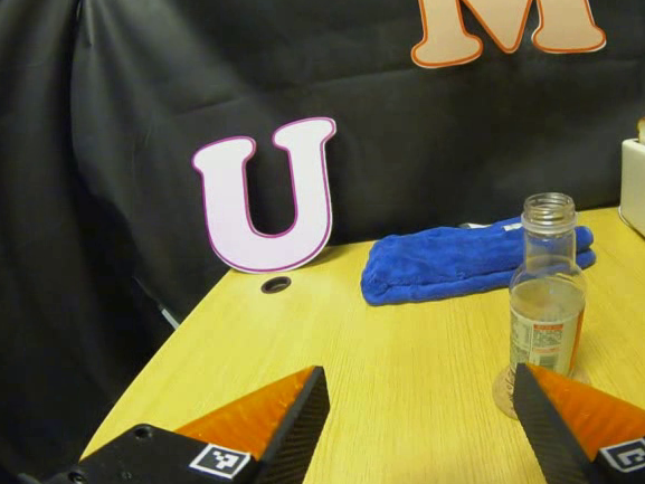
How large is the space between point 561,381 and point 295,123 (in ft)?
1.905

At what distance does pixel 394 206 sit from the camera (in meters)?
0.628

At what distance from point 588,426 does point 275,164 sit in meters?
0.627

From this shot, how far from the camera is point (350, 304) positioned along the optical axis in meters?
0.482

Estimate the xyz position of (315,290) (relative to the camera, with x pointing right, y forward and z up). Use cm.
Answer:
(-1.2, 54.5, -8.3)

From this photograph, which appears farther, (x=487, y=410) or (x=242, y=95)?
(x=242, y=95)

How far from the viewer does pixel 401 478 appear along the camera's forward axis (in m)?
0.214

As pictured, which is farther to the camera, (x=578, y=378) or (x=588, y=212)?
(x=588, y=212)

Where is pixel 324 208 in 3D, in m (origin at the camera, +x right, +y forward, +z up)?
(0.003, 0.600, 0.063)

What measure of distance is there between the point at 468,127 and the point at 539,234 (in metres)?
0.399

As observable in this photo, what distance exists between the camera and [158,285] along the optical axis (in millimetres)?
869

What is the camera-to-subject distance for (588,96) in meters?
0.428

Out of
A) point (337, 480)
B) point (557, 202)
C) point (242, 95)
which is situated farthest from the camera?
point (242, 95)

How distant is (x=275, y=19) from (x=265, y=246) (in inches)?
17.69

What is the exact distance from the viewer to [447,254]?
47.9cm

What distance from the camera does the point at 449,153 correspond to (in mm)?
552

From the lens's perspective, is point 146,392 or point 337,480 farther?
point 146,392

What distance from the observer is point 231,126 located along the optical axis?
616 millimetres

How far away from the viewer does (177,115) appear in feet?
2.057

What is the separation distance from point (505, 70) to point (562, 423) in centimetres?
56.9

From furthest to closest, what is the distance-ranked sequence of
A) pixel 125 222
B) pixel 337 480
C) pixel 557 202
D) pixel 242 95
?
pixel 125 222
pixel 242 95
pixel 337 480
pixel 557 202

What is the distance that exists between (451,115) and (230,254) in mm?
477

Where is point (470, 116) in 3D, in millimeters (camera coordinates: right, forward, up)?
(231, 509, 232)
